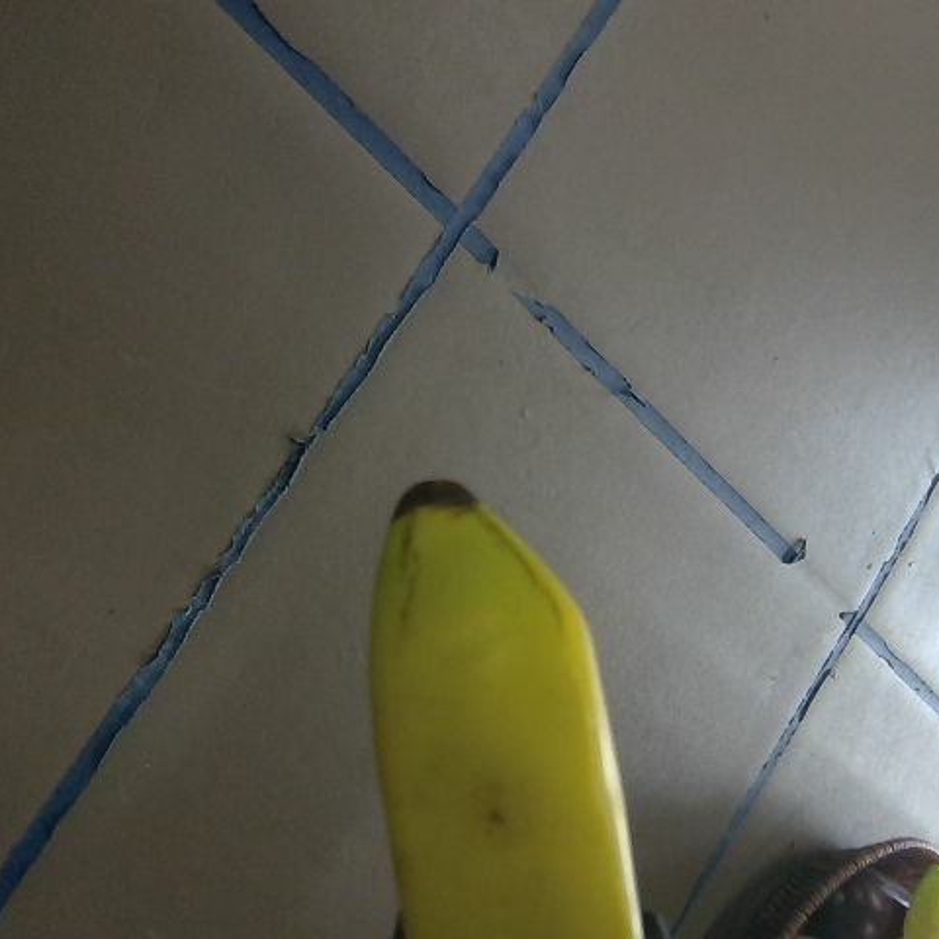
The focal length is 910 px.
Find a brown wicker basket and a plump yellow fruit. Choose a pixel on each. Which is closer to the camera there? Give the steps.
Brown wicker basket: at (781, 900), depth ≈ 58.9 cm
Plump yellow fruit: at (497, 767), depth ≈ 12.3 cm
Depths: 12.3 < 58.9
Closer: plump yellow fruit
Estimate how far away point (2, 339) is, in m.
0.299
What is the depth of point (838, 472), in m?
0.550
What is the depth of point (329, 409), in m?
0.366
